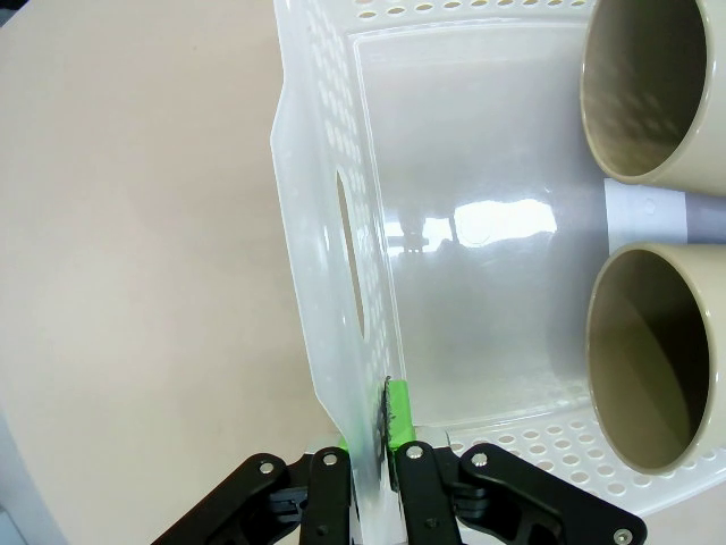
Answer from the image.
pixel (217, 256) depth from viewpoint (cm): 21
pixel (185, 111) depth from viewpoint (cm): 20
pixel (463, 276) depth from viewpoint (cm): 19
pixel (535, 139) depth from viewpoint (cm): 17
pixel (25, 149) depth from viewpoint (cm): 23
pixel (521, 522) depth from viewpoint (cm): 8
